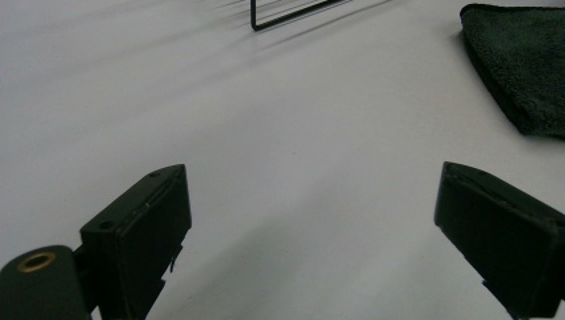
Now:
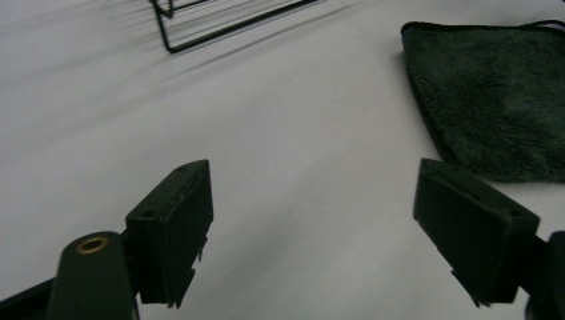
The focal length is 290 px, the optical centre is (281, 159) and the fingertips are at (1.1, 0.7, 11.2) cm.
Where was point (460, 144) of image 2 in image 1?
[534, 104]
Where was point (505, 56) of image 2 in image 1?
[563, 32]
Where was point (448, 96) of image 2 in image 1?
[515, 65]
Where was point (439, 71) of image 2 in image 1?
[502, 45]
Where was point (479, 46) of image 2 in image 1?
[537, 23]
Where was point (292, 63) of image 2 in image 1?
[363, 40]
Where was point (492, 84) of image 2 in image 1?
[555, 56]
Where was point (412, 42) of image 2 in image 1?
[474, 20]
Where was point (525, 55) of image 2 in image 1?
out of view
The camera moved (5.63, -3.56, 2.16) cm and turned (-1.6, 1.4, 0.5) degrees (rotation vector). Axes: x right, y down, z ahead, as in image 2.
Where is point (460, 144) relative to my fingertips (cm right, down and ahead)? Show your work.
In image 1: (534, 104)
Lens distortion: small
Corrected for the turn = (534, 104) rotated by (1.6, -1.4, -0.5) degrees = (523, 95)
Disparity in x = 523 − 460 = 63 px
Pixels from centre = 523 − 281 = 242 px
Depth = (focal length × move right − pixels from centre × move ahead) / disparity = (290 × 5.63 − 242 × 2.16) / 63 = (1632.7 − 522.72) / 63 = 1109.98 / 63 = 17.6 cm
Right of the camera = (x − centre x) × depth / focal length = (460 − 281) × 17.6 / 290 = 10.9 cm
Down from the camera = (y − centre y) × depth / focal length = (144 − 159) × 17.6 / 290 = -0.9 cm
From the fingertips = (right, down, depth) − fingertips = (10.9, -0.9, 17.6) − (1.1, 0.7, 11.2) = (9.8, -1.6, 6.4) cm
Between the fingers? no
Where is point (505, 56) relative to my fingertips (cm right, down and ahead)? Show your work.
In image 1: (563, 32)
Lens distortion: small
Corrected for the turn = (563, 32) rotated by (1.6, -1.4, -0.5) degrees = (552, 23)
Disparity in x = 552 − 505 = 47 px
Pixels from centre = 552 − 281 = 271 px
Depth = (focal length × move right − pixels from centre × move ahead) / disparity = (290 × 5.63 − 271 × 2.16) / 47 = (1632.7 − 585.36) / 47 = 1047.34 / 47 = 22.3 cm
Right of the camera ≈ 17.5 cm
Down from the camera ≈ -8.0 cm
From the fingertips = (right, down, depth) − fingertips = (17.5, -8.0, 22.3) − (1.1, 0.7, 11.2) = (16.4, -8.7, 11.1) cm
Between the fingers? no
